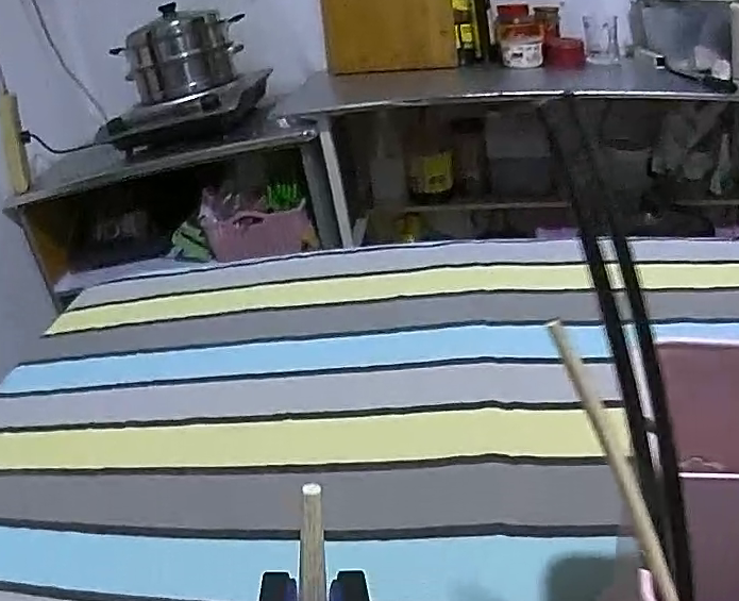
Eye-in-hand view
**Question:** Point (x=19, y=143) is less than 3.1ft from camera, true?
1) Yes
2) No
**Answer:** 2

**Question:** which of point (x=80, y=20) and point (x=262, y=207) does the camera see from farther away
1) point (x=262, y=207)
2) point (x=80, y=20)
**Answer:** 2

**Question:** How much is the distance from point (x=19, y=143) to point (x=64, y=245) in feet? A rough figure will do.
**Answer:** 1ft

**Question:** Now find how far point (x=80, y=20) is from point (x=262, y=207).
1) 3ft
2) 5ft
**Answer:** 1

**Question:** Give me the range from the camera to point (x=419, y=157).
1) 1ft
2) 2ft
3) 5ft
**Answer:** 3

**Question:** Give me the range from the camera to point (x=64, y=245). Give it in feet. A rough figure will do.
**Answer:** 5ft

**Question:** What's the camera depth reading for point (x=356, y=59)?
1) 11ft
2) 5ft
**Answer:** 2

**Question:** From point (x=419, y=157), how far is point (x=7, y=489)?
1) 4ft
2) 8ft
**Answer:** 1

